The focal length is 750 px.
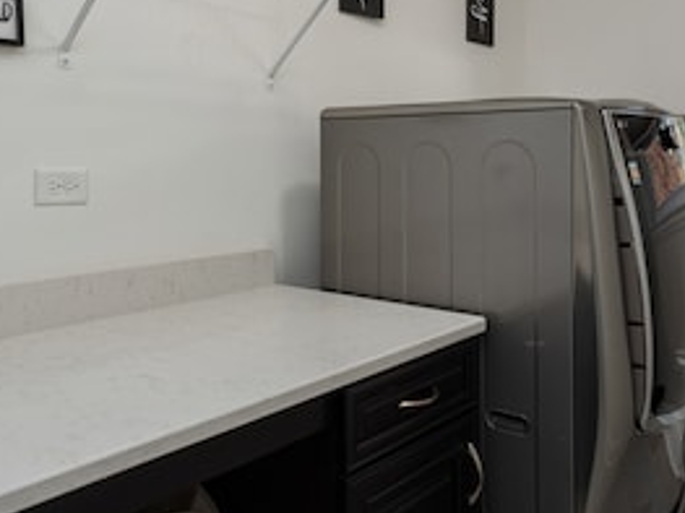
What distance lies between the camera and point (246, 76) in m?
2.03

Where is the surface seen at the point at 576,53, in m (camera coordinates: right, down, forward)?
(0.99, -0.88, 3.16)

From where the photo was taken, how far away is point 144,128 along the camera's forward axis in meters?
1.78

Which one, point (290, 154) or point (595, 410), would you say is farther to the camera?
point (290, 154)

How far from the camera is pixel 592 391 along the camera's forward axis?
1602 millimetres

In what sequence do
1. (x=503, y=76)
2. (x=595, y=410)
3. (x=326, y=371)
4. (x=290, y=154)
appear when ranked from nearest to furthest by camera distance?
(x=326, y=371)
(x=595, y=410)
(x=290, y=154)
(x=503, y=76)

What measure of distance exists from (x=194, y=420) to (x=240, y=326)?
56 centimetres

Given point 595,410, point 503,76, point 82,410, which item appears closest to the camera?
point 82,410

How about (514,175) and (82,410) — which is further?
(514,175)

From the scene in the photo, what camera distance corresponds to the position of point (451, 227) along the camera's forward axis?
1.78 m

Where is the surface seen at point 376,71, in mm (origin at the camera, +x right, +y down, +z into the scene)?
(110, -624, 2462)

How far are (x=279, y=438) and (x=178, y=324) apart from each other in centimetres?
49

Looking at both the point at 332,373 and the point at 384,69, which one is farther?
the point at 384,69

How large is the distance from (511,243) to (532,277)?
84 mm

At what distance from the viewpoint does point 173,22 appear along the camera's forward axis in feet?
5.95

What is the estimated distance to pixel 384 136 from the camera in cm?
187

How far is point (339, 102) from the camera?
7.67 feet

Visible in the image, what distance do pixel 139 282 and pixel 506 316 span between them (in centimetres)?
84

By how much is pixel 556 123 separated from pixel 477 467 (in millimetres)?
771

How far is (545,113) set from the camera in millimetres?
1573

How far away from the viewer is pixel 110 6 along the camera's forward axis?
1.67m

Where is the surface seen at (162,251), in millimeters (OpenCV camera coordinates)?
(-447, -20, 1856)

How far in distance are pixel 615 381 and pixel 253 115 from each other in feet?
3.70
